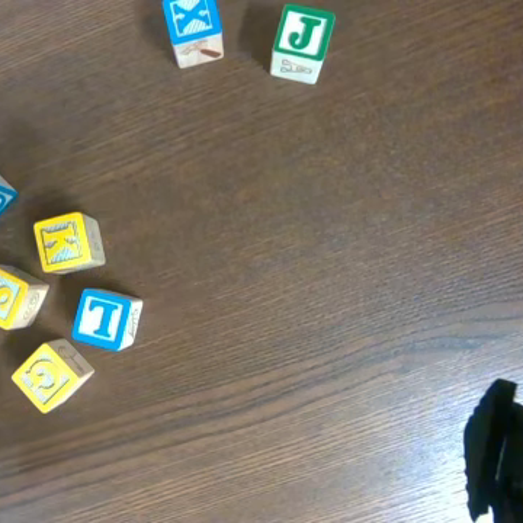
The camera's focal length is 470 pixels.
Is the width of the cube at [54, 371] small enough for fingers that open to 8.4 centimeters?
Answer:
Yes
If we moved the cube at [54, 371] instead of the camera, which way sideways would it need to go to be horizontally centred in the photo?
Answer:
Right
